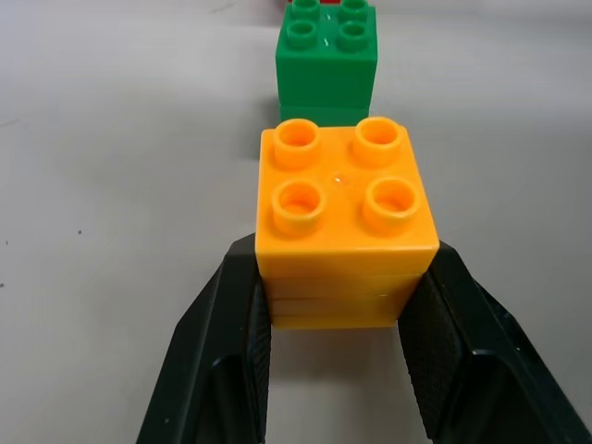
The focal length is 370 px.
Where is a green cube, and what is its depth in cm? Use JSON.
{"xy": [327, 45], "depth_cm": 11.3}
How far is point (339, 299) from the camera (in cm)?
8.1
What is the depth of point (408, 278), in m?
0.07
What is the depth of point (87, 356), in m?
0.09
